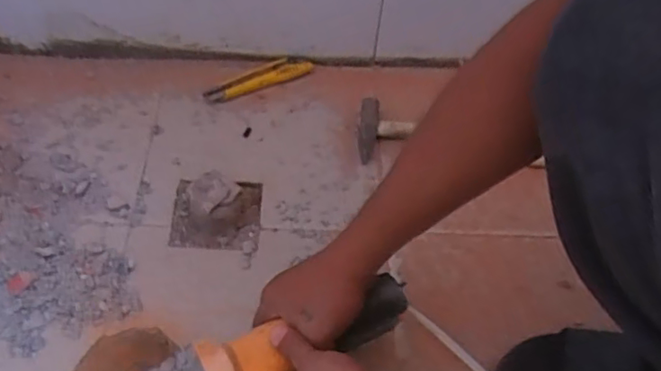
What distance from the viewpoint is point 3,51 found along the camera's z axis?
36.49 inches

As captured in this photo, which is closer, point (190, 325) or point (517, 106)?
point (517, 106)

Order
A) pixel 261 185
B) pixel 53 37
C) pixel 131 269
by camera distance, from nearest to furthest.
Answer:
1. pixel 131 269
2. pixel 261 185
3. pixel 53 37

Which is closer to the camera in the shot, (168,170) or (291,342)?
(291,342)

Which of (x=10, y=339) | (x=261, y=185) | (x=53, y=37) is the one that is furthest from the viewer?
(x=53, y=37)

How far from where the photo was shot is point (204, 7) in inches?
33.42

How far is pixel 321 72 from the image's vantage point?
0.886 m

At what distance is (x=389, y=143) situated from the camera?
0.781 meters

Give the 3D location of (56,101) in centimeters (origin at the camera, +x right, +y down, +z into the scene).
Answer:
(-39.6, -12.0, 84.1)

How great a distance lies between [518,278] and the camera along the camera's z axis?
678 mm

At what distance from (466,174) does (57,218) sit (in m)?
0.486

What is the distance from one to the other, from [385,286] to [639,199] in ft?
0.925

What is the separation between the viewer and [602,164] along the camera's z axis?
30.5cm

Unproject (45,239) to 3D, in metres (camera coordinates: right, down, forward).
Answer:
(-0.330, 0.062, 0.661)

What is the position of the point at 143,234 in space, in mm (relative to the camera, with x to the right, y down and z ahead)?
(-221, 57, 683)

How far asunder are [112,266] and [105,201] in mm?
101

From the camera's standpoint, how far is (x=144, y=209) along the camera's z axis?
0.705 m

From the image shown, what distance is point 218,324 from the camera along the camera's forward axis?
0.603 m

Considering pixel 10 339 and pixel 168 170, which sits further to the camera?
pixel 168 170

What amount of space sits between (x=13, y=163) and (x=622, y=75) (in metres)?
0.720

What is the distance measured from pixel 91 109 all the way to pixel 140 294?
0.334 m

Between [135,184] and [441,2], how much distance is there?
1.481 feet

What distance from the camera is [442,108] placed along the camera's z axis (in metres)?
0.446
